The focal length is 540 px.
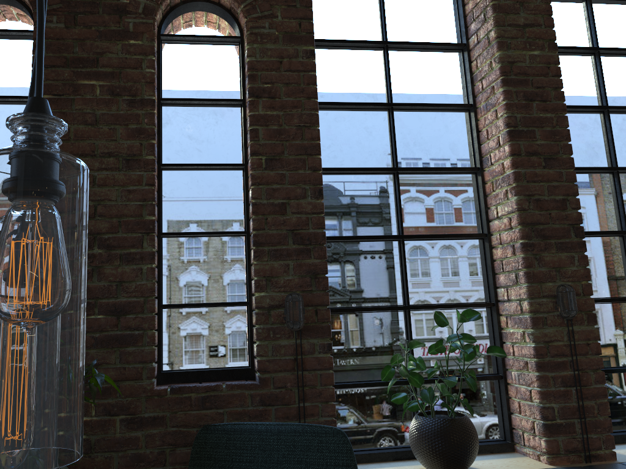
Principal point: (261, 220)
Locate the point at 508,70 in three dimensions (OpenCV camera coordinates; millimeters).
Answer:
(1175, -718, 2573)

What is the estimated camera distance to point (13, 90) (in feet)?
7.88

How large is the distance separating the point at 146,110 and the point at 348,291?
1254mm

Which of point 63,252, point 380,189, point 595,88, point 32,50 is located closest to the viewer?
point 63,252

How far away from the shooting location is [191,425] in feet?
6.91

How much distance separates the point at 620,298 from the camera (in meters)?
2.71

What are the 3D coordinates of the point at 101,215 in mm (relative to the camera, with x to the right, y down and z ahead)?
(-659, -22, 2211)

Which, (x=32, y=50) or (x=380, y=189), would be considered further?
(x=380, y=189)

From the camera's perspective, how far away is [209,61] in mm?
2548

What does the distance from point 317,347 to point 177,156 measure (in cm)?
105

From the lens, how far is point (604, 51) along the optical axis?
2982 mm

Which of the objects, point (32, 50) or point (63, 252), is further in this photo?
point (32, 50)

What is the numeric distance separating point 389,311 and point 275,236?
0.73 m

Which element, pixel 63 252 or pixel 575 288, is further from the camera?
pixel 575 288

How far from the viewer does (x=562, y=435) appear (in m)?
2.28

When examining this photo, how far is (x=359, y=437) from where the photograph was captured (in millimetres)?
2463

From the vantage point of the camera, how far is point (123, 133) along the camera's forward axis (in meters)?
2.28

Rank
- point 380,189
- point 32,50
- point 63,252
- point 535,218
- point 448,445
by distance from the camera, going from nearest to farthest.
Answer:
point 63,252, point 448,445, point 32,50, point 535,218, point 380,189

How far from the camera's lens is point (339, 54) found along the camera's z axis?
280cm

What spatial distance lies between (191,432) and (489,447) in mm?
1397

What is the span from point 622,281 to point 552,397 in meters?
0.88

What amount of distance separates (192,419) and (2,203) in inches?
75.5

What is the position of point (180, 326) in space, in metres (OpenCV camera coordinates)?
(-0.35, 0.45, 2.31)
